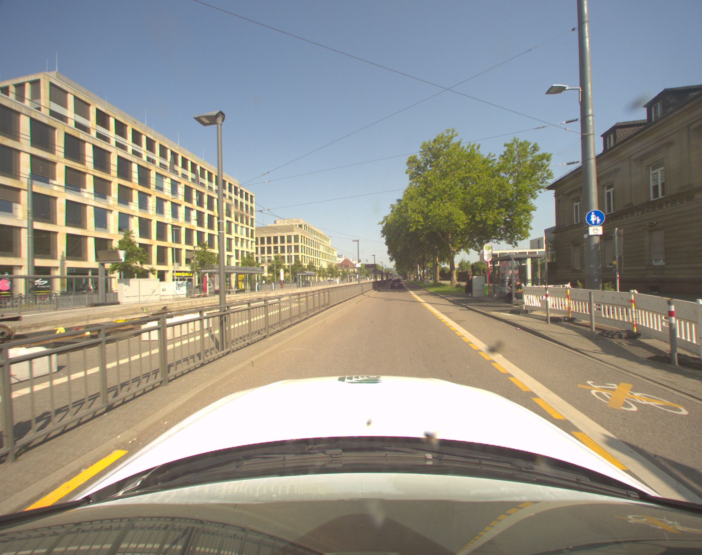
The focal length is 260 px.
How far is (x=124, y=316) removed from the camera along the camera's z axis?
13.4m

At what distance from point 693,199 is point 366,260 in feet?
140

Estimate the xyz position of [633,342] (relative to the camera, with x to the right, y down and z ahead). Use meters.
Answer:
(6.16, 1.47, 5.83)

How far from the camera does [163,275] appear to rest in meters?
41.0

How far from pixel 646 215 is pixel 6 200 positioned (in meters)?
51.4

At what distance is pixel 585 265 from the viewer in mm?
21367

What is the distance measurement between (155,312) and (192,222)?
126 ft

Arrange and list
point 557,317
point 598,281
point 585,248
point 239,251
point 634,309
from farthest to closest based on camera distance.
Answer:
1. point 239,251
2. point 585,248
3. point 598,281
4. point 557,317
5. point 634,309

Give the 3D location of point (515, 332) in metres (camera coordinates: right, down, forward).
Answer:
(4.56, 1.60, 7.50)

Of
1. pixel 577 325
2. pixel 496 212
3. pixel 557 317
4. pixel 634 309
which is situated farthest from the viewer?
pixel 496 212

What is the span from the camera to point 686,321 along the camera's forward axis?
473cm

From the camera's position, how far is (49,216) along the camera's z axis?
27.8 m

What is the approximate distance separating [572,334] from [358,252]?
16.9 m

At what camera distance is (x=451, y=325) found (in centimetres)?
871

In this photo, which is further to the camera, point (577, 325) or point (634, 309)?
point (577, 325)

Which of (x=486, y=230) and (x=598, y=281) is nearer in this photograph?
(x=598, y=281)

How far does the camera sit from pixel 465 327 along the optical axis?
827 cm

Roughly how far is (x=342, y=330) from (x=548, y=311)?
24.7ft

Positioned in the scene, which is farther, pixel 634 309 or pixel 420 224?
pixel 420 224

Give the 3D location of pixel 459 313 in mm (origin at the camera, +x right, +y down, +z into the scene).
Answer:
(4575, 1655, 11614)

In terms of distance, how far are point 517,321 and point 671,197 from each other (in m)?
14.2

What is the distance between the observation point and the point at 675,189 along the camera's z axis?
47.4ft

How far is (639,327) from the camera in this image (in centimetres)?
613
